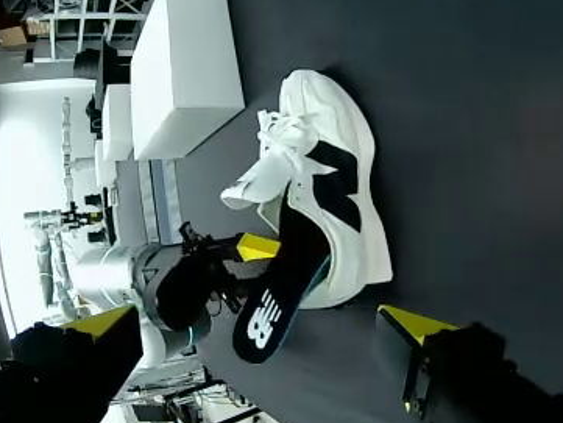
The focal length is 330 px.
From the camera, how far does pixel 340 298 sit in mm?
350

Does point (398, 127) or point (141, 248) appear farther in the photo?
point (141, 248)

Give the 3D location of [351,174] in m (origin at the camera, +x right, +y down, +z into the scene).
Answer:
(0.078, -0.041, 0.357)

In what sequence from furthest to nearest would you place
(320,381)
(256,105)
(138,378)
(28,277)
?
(28,277) > (138,378) > (256,105) > (320,381)

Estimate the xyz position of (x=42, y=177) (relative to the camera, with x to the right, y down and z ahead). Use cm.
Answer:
(-338.1, -44.4, 374.3)

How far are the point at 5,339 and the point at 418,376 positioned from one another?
5351 millimetres

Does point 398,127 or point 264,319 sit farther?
point 398,127

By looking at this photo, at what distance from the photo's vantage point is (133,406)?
184.1 cm

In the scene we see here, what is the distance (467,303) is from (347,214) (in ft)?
0.53

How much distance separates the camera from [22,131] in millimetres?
3582

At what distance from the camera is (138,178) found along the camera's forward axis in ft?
4.90

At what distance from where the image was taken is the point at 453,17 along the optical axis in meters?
0.25

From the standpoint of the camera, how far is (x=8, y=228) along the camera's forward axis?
11.350 feet

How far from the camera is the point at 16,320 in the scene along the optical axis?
3394 mm

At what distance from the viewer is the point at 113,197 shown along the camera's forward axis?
7.892ft

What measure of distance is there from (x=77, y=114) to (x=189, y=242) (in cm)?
482.3

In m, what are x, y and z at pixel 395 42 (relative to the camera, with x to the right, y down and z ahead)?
(0.130, -0.184, 0.314)

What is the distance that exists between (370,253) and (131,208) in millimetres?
1692

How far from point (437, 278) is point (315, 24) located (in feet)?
1.20

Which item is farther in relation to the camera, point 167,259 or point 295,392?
point 295,392

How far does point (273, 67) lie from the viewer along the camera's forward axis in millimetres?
500

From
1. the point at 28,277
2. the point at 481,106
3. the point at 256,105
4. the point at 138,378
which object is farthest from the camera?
the point at 28,277

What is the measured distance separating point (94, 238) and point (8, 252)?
150.0 centimetres
